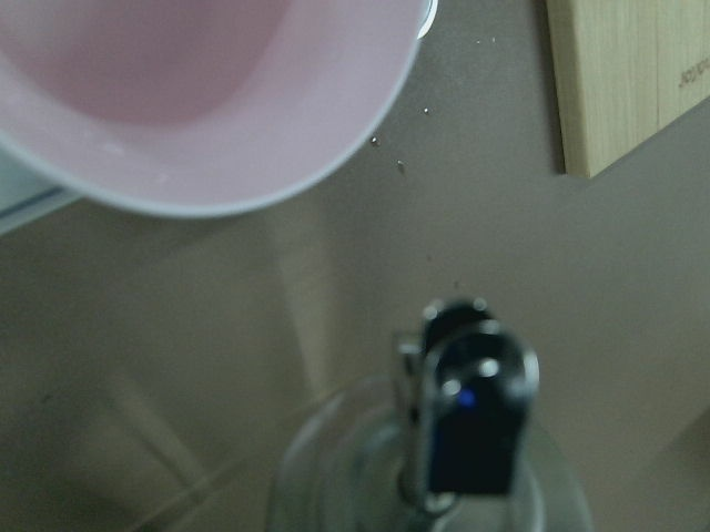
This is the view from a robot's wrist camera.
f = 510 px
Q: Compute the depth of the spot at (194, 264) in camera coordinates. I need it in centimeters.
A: Maybe 21 cm.
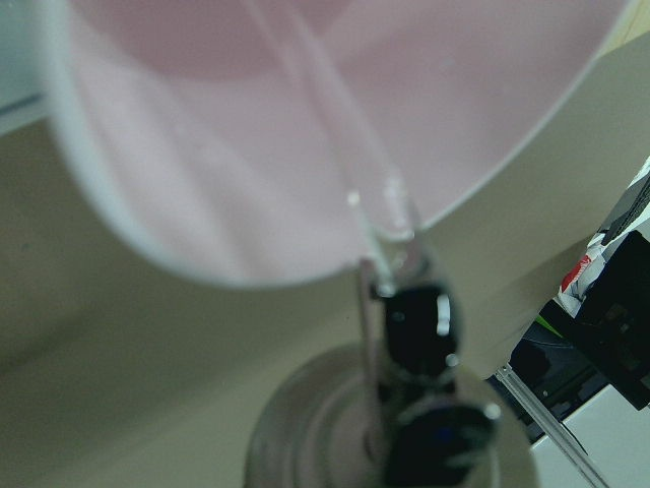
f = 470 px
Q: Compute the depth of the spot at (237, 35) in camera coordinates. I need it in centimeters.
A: Maybe 10 cm.
